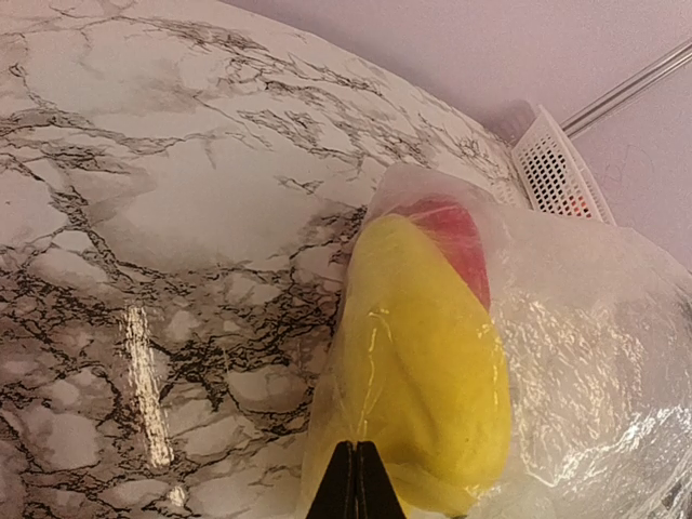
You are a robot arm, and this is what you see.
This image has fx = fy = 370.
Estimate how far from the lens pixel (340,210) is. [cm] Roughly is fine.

About 24 cm.

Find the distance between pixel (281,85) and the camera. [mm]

About 260 mm.

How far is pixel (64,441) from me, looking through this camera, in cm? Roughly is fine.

About 9 cm.

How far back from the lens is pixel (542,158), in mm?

About 528 mm.

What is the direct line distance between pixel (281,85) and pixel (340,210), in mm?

About 117 mm.

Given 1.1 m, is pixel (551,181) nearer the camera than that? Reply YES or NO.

YES.

